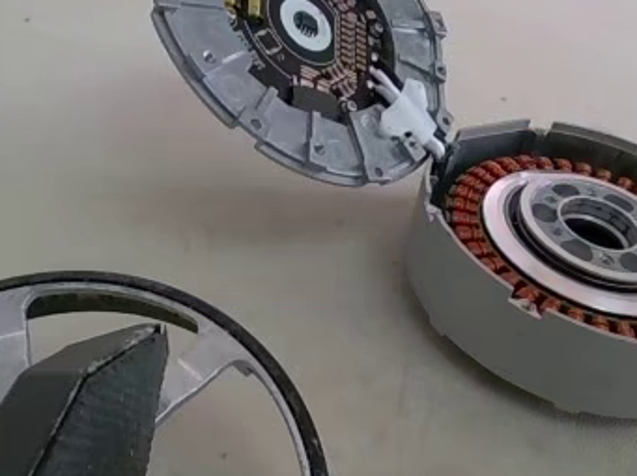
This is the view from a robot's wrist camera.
> What is the depth value of the spot at pixel 544,273?
About 17 cm.
> I need to know: is the spot at pixel 559,351 nearer the camera than the spot at pixel 126,258 is?
Yes.
> What's the 3D distance the spot at pixel 544,273 to the spot at pixel 512,385?
About 3 cm.
> From this vantage point, how far off is the spot at pixel 311,60?
About 19 cm.
> Need depth of the spot at pixel 172,28 from the camera.
About 16 cm.
> How far is the spot at pixel 245,81 from where the picture was taken?
About 17 cm.
> What's the depth to the spot at pixel 512,385?
About 18 cm.
